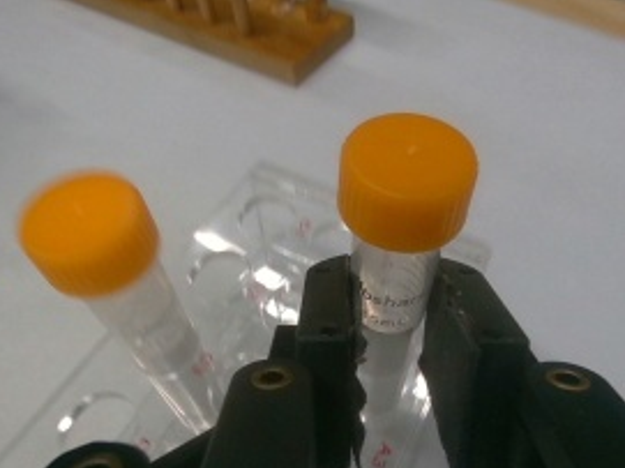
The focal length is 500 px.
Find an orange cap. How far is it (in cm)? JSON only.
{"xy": [407, 178], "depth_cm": 6.0}
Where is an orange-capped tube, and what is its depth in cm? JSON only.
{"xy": [88, 231], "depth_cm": 8.2}
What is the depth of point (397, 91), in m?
0.300
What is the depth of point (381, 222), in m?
0.062
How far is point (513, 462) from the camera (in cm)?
7.7
